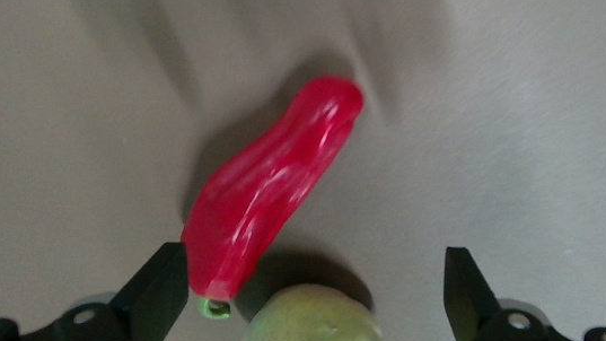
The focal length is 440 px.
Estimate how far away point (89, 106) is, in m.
0.216
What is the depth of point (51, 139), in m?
0.226
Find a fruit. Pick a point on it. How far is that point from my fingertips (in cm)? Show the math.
Where the fingertips would meet: at (316, 271), depth ≈ 16.4 cm
Fruit: at (312, 330), depth ≈ 21.6 cm
Ahead = object depth − fingertip depth = 21.6 − 16.4 = 5.2 cm
Right of the fingertips ≈ -0.6 cm
Down from the fingertips ≈ 4.9 cm
Distance = √(ahead² + right² + down²) = √(5.2² + (-0.6)² + 4.9²) = 7.2 cm
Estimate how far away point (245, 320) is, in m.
0.269
